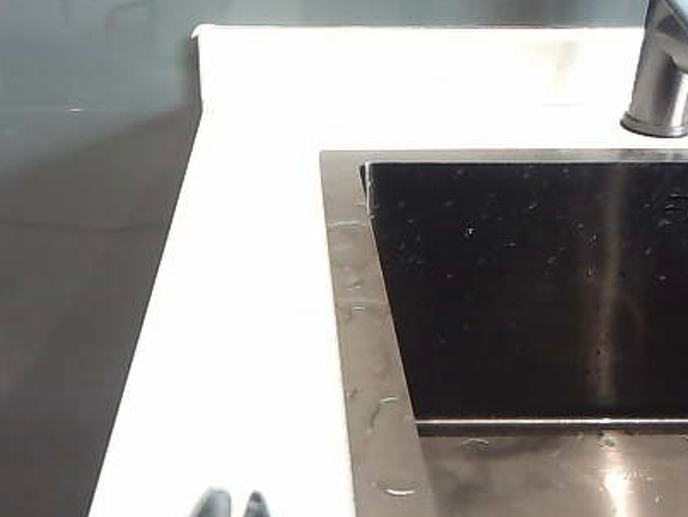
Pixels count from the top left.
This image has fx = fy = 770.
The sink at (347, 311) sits 33.2 centimetres from the camera.
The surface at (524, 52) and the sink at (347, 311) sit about 34.1 centimetres from each other.
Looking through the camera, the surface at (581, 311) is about 54.4 centimetres away.
